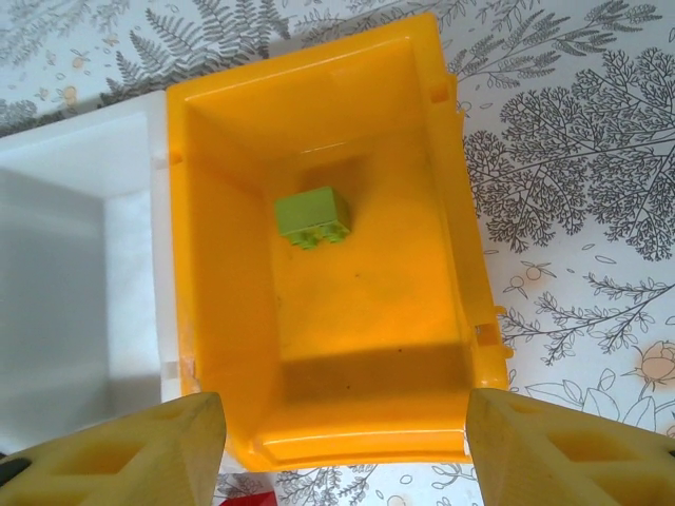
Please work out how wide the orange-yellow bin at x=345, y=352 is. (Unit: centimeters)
11.8 centimeters.
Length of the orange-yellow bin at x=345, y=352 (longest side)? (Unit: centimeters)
17.6 centimeters.
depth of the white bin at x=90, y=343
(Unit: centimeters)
24.5 centimeters.
